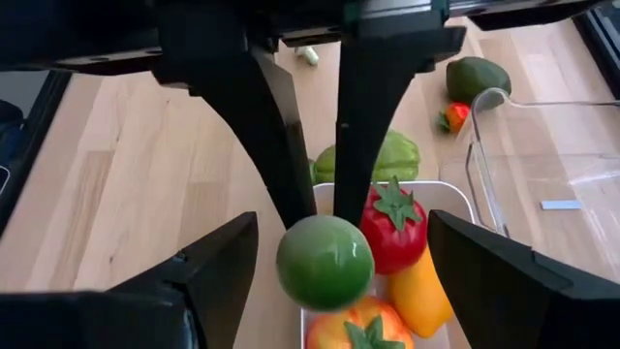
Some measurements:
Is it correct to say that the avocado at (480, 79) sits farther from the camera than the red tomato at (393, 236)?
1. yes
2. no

1. yes

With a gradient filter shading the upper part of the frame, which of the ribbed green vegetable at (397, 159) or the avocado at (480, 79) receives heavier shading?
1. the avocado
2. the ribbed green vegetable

1. the avocado

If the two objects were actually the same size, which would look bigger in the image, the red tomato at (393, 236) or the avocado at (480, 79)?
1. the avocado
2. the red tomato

2. the red tomato

